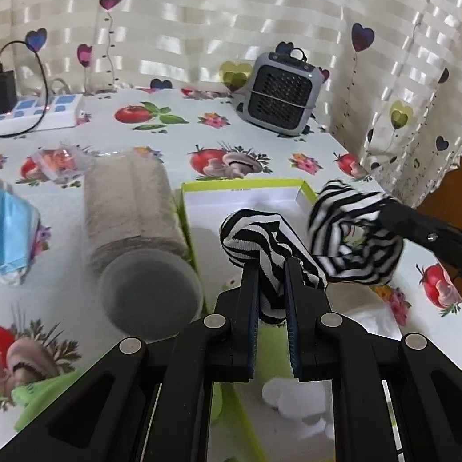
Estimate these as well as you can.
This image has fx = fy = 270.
Q: Check whether the width of the small heater at x=277, y=99 is under 6 cm.
A) Yes
B) No
A: B) No
Q: Checking: how far is the small heater at x=277, y=99 from my camera right now?
A) 70.5 cm
B) 123.1 cm
C) 40.4 cm
A: C) 40.4 cm
Q: Could you estimate how far the power strip at x=65, y=107 is from the camera?
A) 19.0 cm
B) 48.6 cm
C) 77.8 cm
D) 30.3 cm
A: D) 30.3 cm
